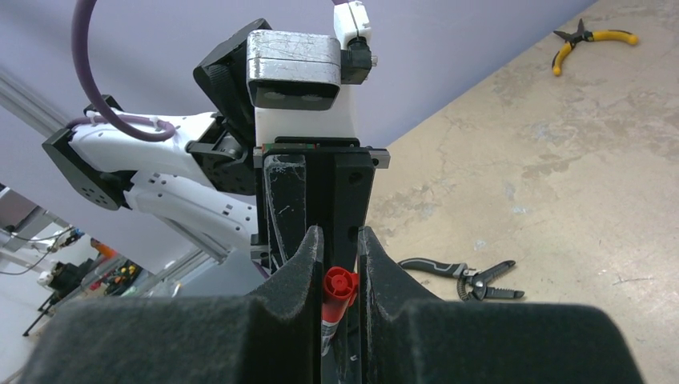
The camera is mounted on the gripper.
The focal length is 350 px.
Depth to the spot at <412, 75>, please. Approx. 684 millimetres
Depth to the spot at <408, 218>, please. Approx. 566 millimetres
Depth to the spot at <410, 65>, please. Approx. 673 millimetres
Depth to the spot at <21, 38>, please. Approx. 545 millimetres
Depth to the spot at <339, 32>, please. Approx. 171 millimetres
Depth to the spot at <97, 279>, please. Approx. 1285 millimetres
